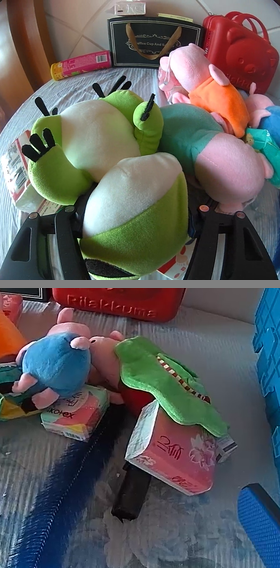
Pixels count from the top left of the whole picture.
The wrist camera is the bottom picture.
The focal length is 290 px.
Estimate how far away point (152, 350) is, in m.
0.463
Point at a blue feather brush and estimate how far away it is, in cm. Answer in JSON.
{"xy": [69, 482], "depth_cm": 36.8}
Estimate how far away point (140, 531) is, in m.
0.361
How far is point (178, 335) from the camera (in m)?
0.647
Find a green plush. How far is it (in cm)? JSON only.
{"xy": [163, 379], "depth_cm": 38.4}
